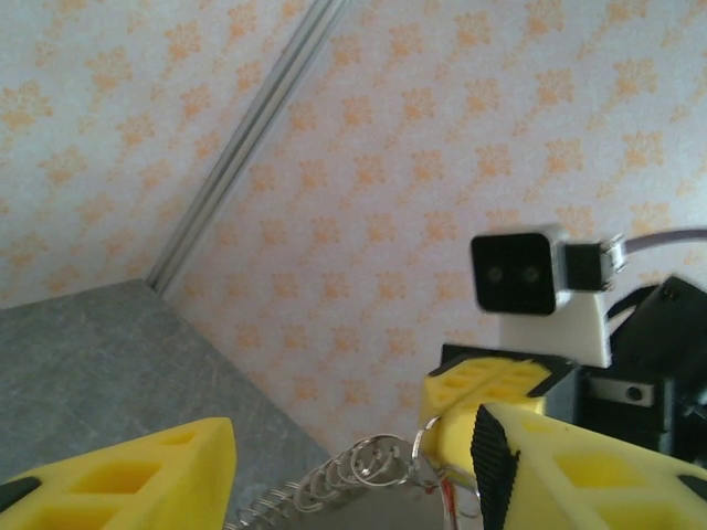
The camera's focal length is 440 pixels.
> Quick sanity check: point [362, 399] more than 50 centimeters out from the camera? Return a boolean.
true
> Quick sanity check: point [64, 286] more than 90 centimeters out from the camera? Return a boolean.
false
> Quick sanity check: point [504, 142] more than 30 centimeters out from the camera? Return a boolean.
true
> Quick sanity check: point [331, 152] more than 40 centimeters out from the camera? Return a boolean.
true
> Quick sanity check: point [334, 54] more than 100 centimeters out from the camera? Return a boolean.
false
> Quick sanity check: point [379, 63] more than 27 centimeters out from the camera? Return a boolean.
true
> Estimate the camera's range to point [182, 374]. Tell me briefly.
Roughly 66.5 centimeters.
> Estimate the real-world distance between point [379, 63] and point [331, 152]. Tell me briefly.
Roughly 15.2 centimeters in a straight line.
